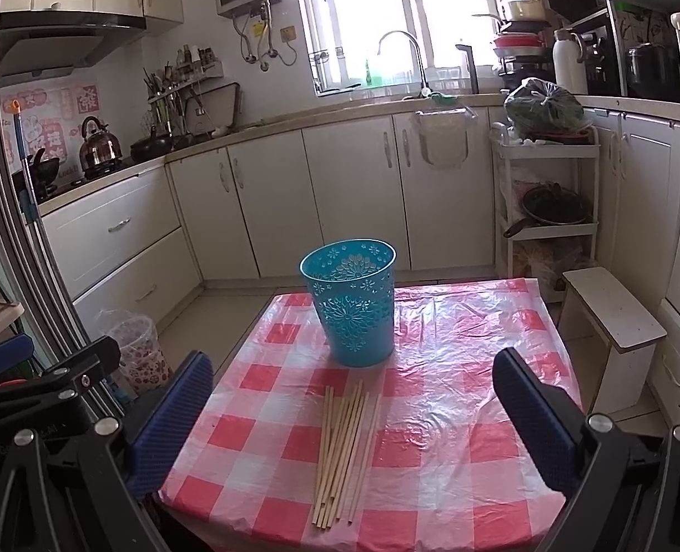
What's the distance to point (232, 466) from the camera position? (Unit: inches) Point (232, 466) sits about 14.1 inches away.
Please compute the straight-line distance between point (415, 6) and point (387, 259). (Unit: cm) Just about 171.3 centimeters.
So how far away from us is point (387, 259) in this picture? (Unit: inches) Roughly 19.5 inches from the viewpoint.
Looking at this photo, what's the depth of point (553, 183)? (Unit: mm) Roughly 1043 millimeters from the viewpoint.
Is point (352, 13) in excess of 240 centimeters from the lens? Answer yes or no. no
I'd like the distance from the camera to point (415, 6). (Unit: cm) 138.7 centimeters, roughly.
